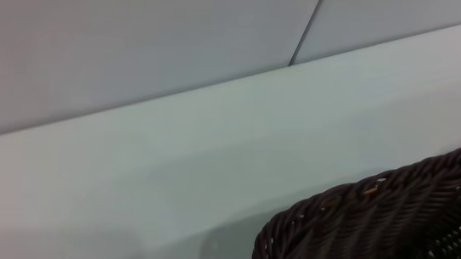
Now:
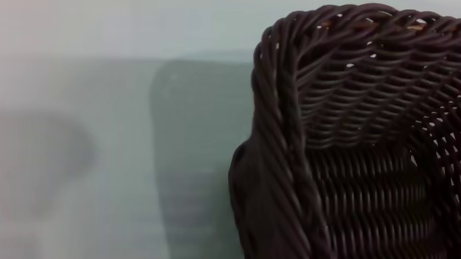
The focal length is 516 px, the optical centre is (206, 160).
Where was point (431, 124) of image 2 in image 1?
[430, 224]
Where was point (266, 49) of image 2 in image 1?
[258, 254]
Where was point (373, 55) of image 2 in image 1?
[347, 218]
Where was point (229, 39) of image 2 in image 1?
[248, 196]
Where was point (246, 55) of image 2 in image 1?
[265, 205]
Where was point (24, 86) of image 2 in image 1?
out of view
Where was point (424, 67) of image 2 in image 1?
[396, 206]
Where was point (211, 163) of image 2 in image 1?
out of view
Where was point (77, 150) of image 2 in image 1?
out of view
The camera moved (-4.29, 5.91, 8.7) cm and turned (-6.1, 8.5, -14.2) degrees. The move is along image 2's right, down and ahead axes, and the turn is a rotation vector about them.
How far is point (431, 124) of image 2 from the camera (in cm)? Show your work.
In image 1: (430, 224)
Lens distortion: small
Without the rotation = (430, 224) rotated by (6.1, -8.5, 14.2) degrees = (328, 208)
Parallax in x = 328 - 431 = -103 px
Pixels from centre = 328 - 206 = 122 px
Depth = (focal length * move right - pixels from centre * move ahead) / parallax = (516 * (-4.29) - 122 * 8.7) / (-103) = (-2213.64 - 1061.4) / (-103) = -3275.04 / (-103) = 31.8 cm
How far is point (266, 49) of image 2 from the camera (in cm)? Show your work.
In image 1: (258, 254)
Lens distortion: small
Without the rotation = (258, 254) rotated by (6.1, -8.5, 14.2) degrees = (164, 199)
Parallax in y = 199 - 49 = 150 px
Pixels from centre = 199 - 160 = 39 px
Depth = (focal length * move down - pixels from centre * move ahead) / parallax = (516 * 5.91 - 39 * 8.7) / 150 = (3049.56 - 339.3) / 150 = 2710.26 / 150 = 18.1 cm
